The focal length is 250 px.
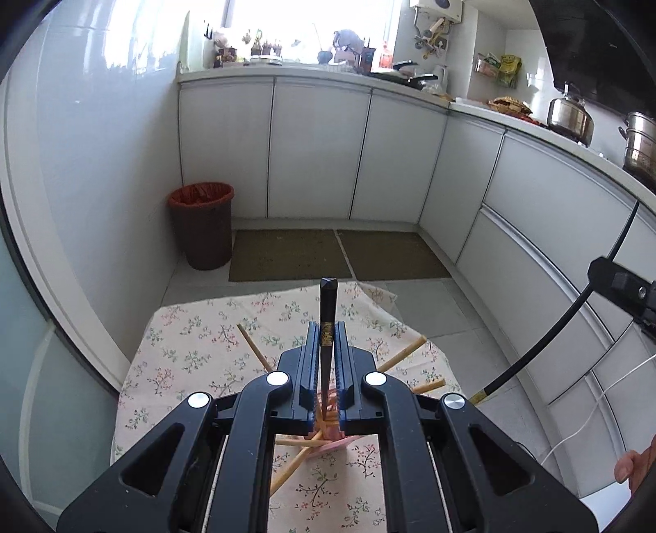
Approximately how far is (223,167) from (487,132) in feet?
3.63

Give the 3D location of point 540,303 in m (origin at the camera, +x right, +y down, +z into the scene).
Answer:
(0.676, 0.112, 0.588)

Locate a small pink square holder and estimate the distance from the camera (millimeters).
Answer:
(334,436), 246 millimeters

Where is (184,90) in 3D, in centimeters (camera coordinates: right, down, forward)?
(-57.5, -70.9, 69.9)

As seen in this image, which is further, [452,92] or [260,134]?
[452,92]

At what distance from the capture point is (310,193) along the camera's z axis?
113.0 centimetres

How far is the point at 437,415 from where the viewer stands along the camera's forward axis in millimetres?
64

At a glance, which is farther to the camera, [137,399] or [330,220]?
[330,220]

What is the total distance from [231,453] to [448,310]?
1.04 m

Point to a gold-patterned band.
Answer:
(327,334)

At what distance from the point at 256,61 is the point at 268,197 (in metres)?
0.83

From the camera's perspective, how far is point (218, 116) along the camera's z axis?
81.5cm

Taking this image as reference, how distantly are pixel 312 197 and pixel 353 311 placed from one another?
76.1 centimetres

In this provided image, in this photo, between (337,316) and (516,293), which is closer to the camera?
(337,316)

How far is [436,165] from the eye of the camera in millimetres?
1122

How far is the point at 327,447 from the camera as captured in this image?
225mm

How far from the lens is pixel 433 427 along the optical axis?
6.3 centimetres

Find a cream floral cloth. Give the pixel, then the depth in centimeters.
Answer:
(192,348), 39.7 centimeters

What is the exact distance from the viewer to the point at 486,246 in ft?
2.77

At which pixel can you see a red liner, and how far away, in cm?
[202,196], 93.6 cm

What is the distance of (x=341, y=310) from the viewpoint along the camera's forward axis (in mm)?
520
